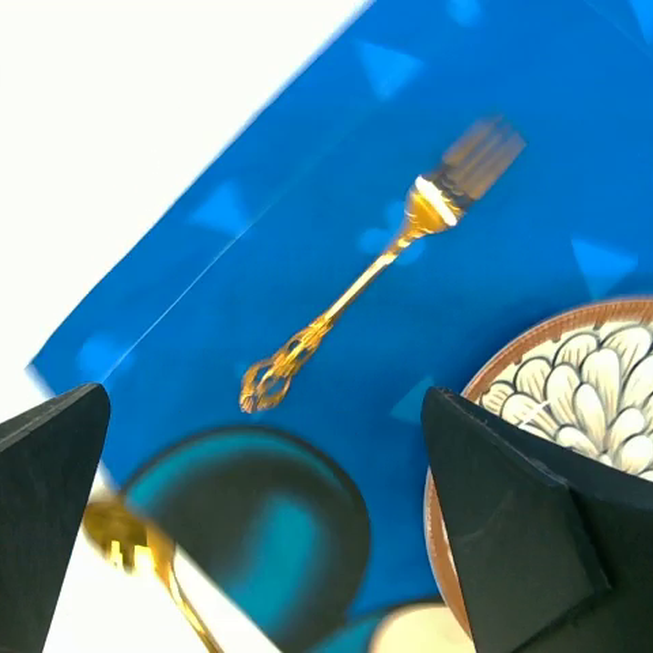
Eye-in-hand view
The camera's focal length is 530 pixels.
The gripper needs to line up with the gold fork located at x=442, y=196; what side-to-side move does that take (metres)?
0.090 metres to the right

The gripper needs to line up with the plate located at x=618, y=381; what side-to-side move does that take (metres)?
0.177 metres to the right

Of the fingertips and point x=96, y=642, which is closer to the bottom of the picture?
point x=96, y=642

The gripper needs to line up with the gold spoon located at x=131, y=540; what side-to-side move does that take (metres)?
0.082 metres to the left

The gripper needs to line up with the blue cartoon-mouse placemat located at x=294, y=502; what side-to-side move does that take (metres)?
0.011 metres to the right

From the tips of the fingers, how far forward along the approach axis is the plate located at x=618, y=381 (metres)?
0.073 metres

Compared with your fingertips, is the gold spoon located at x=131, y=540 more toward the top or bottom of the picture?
bottom

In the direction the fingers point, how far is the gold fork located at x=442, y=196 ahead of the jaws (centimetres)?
15.7 centimetres

